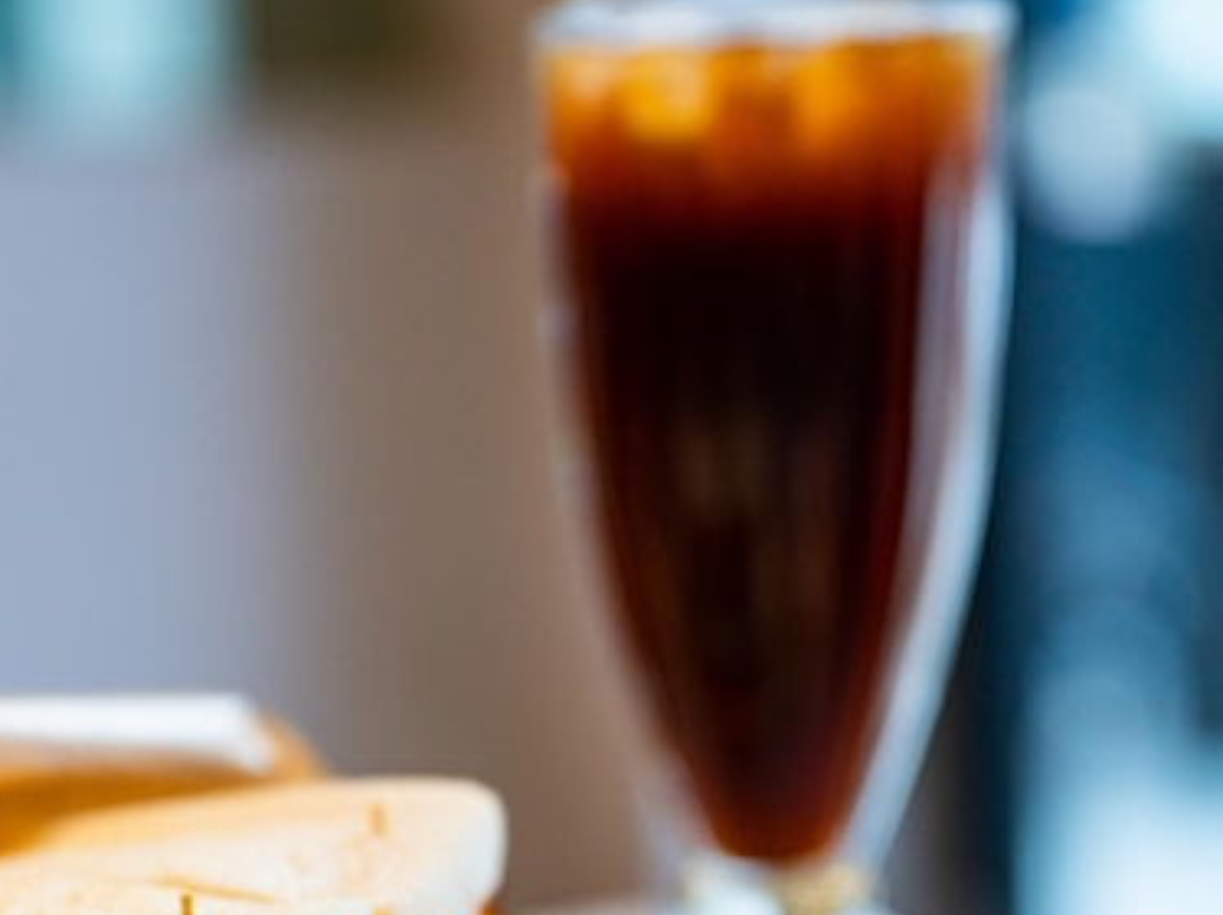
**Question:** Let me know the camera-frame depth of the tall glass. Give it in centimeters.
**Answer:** 82.0 cm

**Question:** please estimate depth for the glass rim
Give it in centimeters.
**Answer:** 81.6 cm

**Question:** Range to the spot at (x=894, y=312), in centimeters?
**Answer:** 81.8 cm

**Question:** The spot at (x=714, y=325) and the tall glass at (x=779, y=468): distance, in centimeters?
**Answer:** 2.7 cm

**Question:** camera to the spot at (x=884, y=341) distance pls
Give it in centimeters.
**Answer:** 81.9 cm

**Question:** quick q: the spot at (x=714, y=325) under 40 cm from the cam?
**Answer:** no

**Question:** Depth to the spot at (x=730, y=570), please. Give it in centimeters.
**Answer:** 82.9 cm

